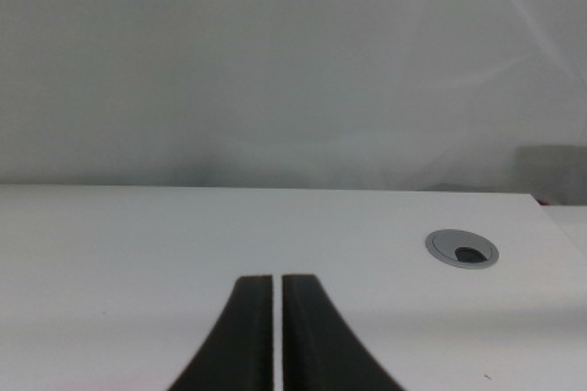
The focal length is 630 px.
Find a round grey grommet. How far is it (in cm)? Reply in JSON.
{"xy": [462, 249], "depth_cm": 51.8}
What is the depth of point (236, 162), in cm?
61.8
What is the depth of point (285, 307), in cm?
10.1
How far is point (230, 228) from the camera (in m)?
0.532
